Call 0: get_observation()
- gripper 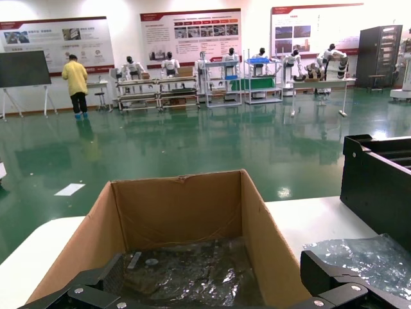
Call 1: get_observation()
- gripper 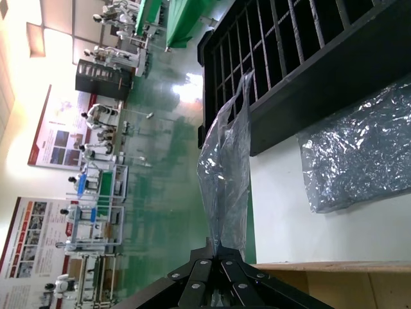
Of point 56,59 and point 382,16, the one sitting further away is point 56,59.
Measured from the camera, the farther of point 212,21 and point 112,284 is point 112,284.
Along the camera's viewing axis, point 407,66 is 0.33 m out.
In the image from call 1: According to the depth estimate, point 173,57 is 4.78 m from the camera.
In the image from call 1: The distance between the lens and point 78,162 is 7.33 m.
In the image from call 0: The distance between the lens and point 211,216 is 0.47 m.
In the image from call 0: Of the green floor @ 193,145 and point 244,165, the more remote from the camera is the green floor @ 193,145.
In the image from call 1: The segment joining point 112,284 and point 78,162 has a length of 3.56 m.
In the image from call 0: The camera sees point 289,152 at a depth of 3.32 m.
